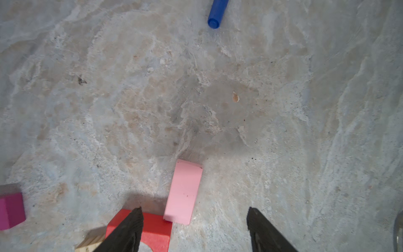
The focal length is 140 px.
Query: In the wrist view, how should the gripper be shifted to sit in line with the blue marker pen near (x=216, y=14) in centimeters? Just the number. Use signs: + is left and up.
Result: -2.6, +12.8
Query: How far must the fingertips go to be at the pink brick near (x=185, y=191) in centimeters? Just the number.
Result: 5.6
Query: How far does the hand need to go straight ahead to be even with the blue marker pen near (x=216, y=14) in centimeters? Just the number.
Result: 12.6
